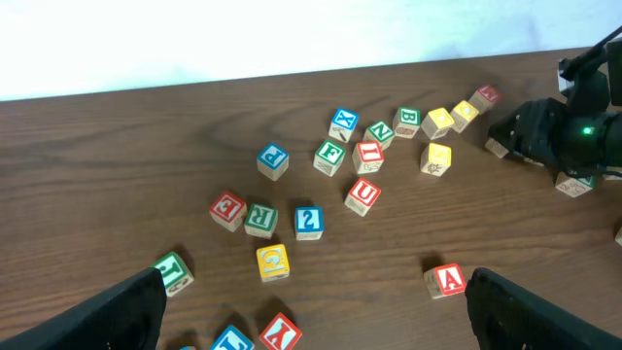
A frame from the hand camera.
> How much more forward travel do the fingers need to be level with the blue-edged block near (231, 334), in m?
0.13m
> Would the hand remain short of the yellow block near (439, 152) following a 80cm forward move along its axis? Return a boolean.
false
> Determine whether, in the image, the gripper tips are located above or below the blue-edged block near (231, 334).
above
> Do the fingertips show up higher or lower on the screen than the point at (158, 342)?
higher
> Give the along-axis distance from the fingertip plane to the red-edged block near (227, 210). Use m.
0.23m
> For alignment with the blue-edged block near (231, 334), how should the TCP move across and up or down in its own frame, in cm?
8cm left / 19cm down
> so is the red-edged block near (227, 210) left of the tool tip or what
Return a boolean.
true
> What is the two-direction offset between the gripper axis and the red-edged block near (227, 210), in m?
0.09m left / 0.12m down
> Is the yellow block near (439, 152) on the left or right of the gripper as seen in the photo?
right
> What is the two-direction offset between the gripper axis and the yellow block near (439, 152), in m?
0.17m right / 0.08m down
